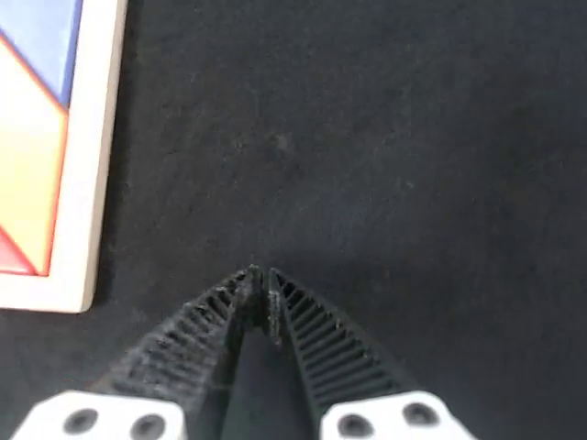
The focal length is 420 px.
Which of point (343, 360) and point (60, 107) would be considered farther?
point (60, 107)

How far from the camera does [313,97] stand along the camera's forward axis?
0.497 ft

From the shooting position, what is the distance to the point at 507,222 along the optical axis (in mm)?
154

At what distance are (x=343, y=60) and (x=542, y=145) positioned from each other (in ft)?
0.27

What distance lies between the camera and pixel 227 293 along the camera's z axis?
0.11m

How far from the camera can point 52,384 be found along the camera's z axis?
0.14 meters

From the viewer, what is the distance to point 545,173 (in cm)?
15.7

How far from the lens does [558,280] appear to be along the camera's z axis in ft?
0.51

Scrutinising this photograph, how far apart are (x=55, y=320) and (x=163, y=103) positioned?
0.08 m

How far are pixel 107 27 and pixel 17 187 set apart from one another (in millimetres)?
61

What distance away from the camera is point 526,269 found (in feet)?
0.50

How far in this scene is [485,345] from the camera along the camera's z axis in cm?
15.0

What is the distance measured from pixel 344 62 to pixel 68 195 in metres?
0.11

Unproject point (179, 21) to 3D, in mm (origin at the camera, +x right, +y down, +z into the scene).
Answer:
(-39, -68, 149)

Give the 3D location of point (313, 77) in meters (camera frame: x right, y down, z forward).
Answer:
(0.009, -0.049, 0.152)

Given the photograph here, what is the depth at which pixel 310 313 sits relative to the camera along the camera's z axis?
106 millimetres

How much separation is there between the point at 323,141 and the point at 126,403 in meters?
0.10

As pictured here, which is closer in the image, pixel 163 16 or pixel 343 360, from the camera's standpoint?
pixel 343 360

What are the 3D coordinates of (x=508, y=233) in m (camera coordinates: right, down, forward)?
(0.081, 0.008, 0.154)

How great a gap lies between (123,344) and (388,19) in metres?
0.15
